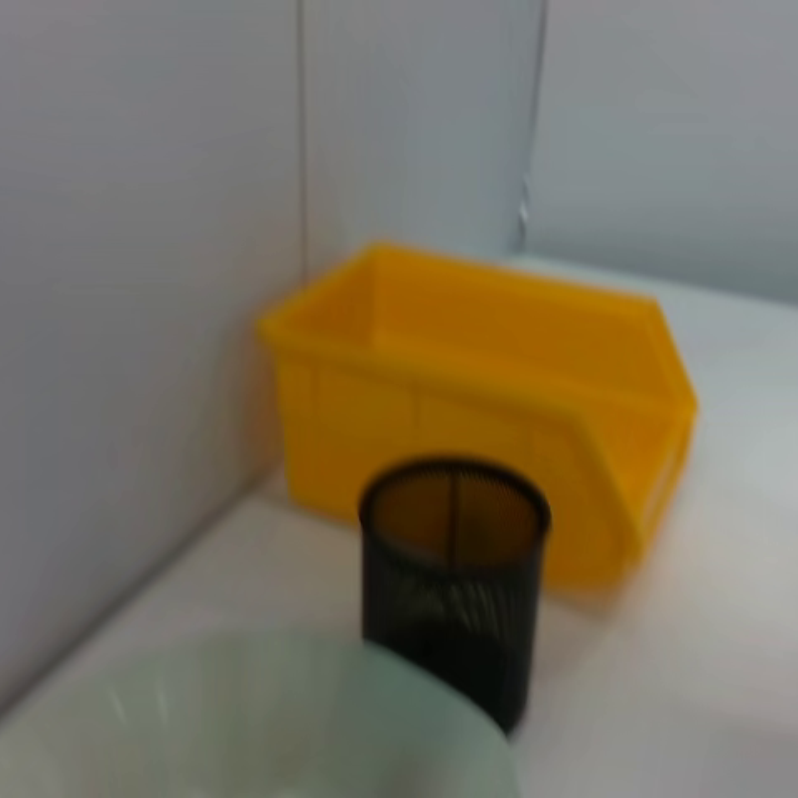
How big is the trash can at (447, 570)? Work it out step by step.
Real size ≈ 9.9 cm
Opposite edges: (434, 674), (462, 459)
Apparent size = √((462 - 434)² + (674 - 459)²) = 217 px
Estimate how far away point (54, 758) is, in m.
0.393
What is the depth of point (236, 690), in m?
0.431
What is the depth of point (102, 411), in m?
0.479
